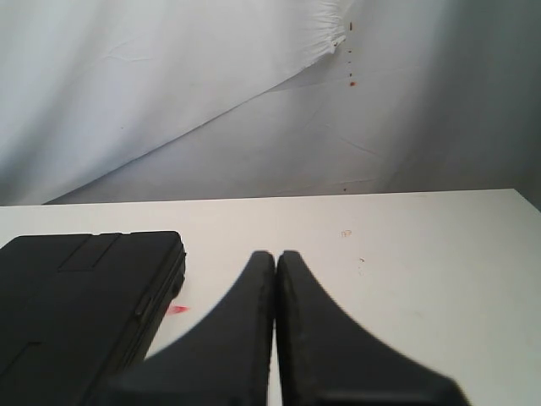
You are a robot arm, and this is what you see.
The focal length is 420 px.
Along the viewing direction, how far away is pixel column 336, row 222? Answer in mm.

610

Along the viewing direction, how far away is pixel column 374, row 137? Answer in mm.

909

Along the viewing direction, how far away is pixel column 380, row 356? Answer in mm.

65

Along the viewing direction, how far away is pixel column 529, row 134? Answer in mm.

890

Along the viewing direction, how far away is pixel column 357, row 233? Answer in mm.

582

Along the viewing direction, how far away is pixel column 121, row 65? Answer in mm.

848

